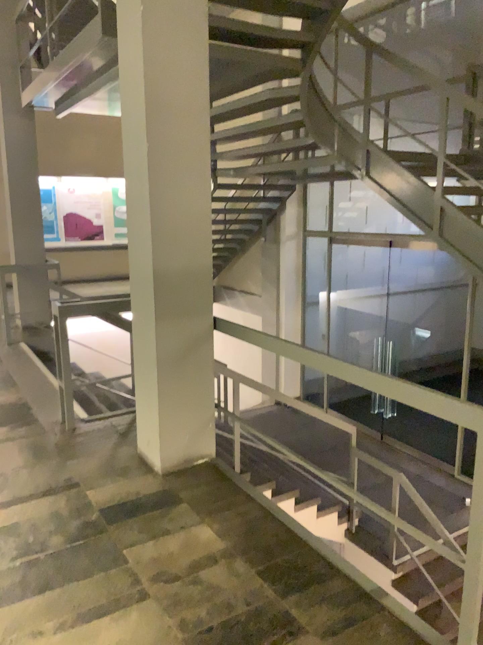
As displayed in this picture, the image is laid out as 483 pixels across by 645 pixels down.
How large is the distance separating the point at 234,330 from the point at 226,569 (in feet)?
4.05

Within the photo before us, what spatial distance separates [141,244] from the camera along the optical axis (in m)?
3.04

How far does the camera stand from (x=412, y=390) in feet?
6.34

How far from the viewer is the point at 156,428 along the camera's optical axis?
123 inches

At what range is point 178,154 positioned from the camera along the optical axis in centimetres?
288

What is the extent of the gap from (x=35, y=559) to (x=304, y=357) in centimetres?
149

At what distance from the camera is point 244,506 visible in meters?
2.75

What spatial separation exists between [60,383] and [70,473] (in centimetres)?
95

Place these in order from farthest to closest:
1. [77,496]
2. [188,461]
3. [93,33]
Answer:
1. [93,33]
2. [188,461]
3. [77,496]

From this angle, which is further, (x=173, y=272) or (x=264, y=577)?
(x=173, y=272)

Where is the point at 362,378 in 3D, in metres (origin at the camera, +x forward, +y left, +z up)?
(2.15, -0.49, -0.25)

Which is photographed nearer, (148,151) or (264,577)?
(264,577)

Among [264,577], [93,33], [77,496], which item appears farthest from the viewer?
[93,33]

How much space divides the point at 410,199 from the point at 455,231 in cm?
51

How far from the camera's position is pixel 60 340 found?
3793 mm

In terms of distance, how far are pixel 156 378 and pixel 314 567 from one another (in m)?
1.34

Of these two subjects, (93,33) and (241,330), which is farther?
(93,33)

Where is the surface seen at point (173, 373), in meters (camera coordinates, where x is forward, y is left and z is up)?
(3.09, 0.39, -0.33)

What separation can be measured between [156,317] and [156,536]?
3.79 ft

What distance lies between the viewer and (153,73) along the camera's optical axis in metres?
2.77

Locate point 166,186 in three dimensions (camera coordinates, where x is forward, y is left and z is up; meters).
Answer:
(2.91, 0.40, 0.70)

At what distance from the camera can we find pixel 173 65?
276cm

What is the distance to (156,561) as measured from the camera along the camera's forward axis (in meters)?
2.34
